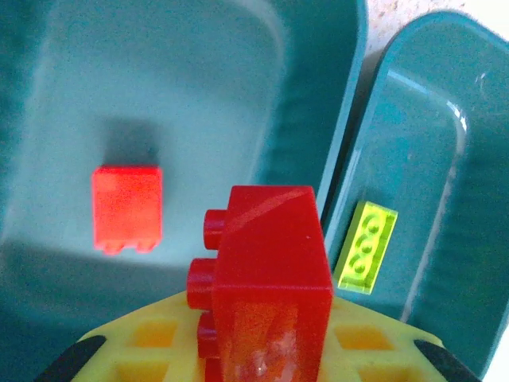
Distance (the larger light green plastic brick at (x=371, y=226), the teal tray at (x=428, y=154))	81 millimeters.
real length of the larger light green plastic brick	67 millimeters.
